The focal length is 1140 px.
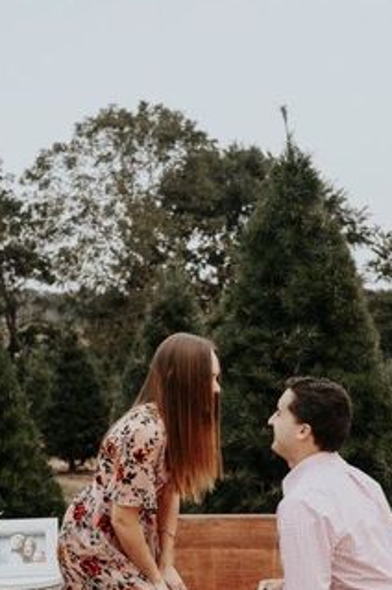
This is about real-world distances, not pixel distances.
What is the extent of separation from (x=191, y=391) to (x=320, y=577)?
3.27ft

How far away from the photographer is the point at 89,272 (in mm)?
34908

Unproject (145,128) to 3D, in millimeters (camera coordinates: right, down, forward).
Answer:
(-1569, -5083, 35955)

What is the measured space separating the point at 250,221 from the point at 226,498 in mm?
1715

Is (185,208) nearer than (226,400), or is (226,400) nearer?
(226,400)

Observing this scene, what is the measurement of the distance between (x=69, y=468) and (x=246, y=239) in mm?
19095

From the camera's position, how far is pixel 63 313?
114 feet

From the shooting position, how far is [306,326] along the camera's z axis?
674cm

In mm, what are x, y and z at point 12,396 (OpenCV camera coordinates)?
(-1130, 623, 6973)

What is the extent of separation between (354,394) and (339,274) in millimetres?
735

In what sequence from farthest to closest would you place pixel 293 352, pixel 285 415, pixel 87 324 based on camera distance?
pixel 87 324
pixel 293 352
pixel 285 415

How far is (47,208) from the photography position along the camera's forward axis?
120ft

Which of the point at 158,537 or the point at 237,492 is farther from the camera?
the point at 237,492

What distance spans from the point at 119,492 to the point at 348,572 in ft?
3.29

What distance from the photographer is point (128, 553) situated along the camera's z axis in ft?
15.1

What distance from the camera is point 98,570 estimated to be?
464 cm

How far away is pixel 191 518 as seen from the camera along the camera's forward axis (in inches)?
218

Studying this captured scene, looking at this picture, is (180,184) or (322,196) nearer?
(322,196)

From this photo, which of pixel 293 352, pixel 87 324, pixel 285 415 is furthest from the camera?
pixel 87 324

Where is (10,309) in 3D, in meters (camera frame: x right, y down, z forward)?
(-6.52, 0.53, 40.20)

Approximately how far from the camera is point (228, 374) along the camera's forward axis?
686 centimetres

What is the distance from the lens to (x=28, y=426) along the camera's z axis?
707cm

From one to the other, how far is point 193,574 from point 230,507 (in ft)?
4.23
